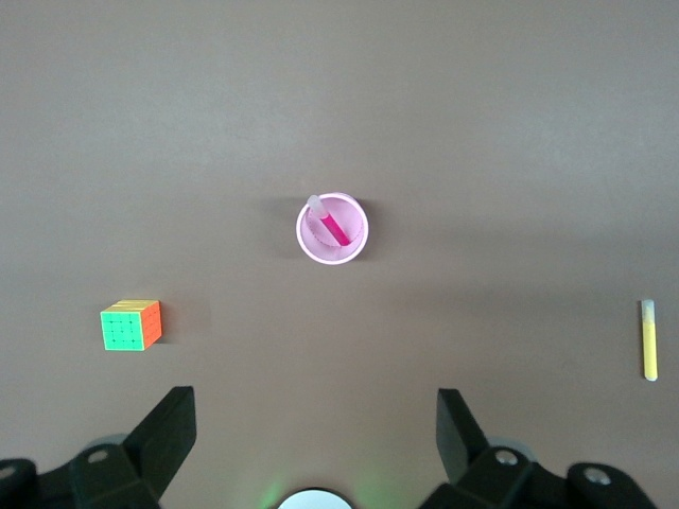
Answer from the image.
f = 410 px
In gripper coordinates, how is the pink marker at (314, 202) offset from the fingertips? Left 25 mm, up 102 mm, forward 348 mm.
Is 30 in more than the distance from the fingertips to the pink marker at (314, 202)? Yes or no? yes
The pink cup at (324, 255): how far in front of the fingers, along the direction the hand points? Approximately 398 mm.
